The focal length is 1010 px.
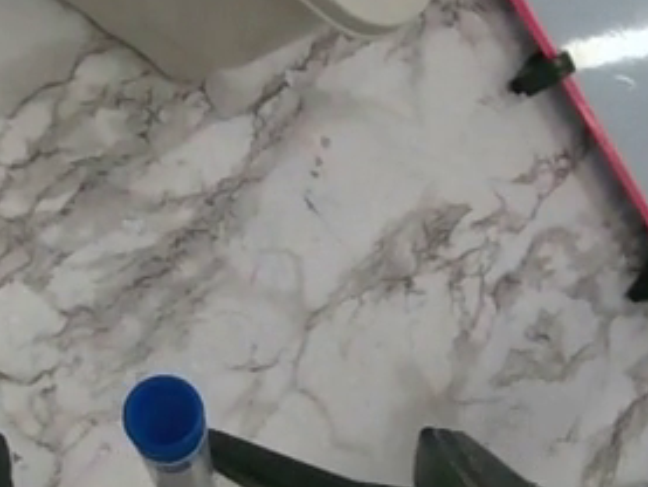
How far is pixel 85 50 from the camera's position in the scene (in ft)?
1.496

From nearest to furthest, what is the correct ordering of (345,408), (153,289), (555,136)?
(153,289) < (345,408) < (555,136)

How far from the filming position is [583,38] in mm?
604

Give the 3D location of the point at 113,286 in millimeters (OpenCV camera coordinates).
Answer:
(-93, 19, 442)

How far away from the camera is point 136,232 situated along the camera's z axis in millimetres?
454

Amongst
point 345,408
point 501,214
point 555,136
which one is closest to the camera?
point 345,408

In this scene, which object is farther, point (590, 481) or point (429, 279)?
point (590, 481)

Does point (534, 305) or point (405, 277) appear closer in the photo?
point (405, 277)

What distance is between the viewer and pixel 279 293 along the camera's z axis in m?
0.494

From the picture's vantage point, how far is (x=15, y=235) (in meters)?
0.420

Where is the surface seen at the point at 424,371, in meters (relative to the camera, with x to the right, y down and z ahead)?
(0.053, 0.068, 0.538)

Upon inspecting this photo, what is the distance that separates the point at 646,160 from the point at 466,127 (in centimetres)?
11.6

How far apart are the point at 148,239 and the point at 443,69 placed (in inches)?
8.59

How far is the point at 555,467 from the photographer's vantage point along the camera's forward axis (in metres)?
0.583

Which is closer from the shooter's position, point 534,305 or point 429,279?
point 429,279

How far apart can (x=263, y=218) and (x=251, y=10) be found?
129 millimetres

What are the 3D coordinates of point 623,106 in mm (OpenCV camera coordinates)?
(175, -79, 613)

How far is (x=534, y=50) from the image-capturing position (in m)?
0.635

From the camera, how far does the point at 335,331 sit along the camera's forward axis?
0.508 meters

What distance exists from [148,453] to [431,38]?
1.502 ft

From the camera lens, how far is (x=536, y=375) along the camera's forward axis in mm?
587

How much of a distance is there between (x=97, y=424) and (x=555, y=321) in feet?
0.968

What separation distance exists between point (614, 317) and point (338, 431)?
0.224 m
